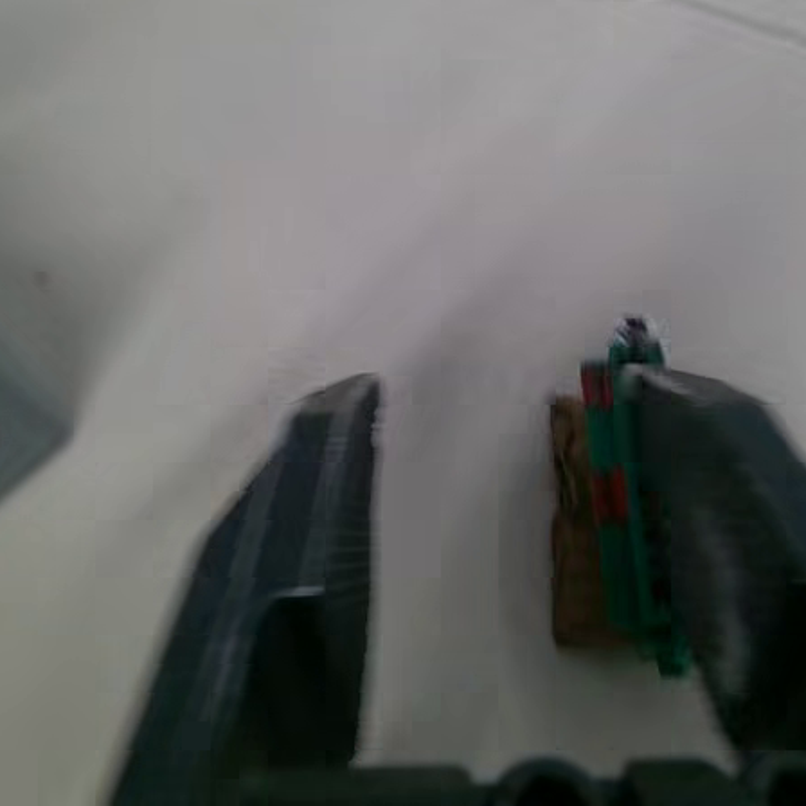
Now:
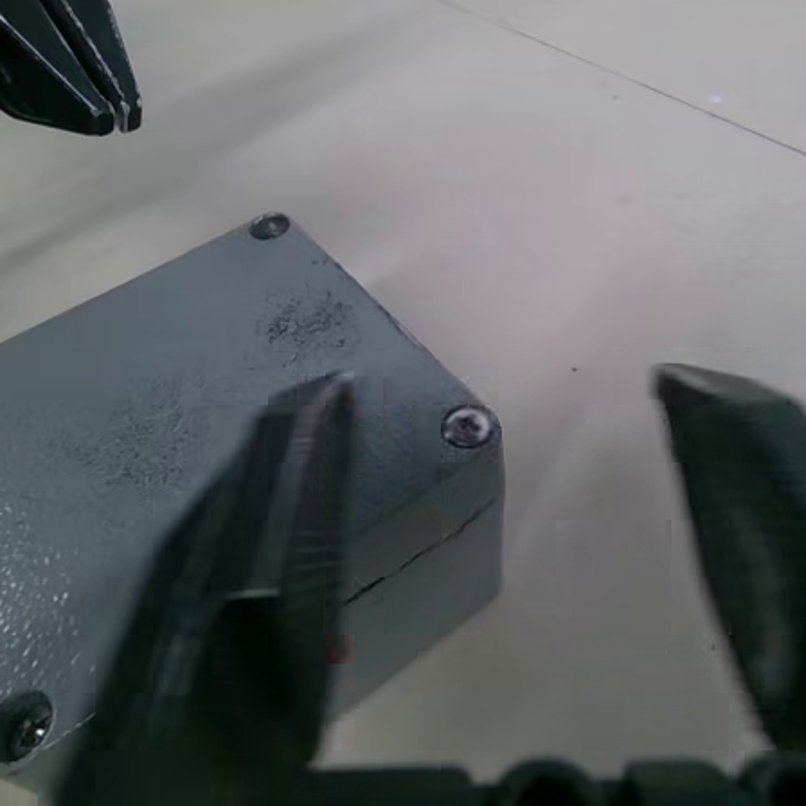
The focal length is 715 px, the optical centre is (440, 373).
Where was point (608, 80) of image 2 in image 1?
out of view
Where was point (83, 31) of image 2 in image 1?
out of view
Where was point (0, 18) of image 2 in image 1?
out of view
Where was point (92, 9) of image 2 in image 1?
out of view
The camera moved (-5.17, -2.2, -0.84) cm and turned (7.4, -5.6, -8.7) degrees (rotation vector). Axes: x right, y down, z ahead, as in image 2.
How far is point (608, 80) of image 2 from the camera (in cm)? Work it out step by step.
Same point in image 1: out of view, so can't triangulate
Estimated depth ≈ 28.9 cm
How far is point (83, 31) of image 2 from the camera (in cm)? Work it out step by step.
Same point in image 1: out of view, so can't triangulate
Estimated depth ≈ 10.8 cm
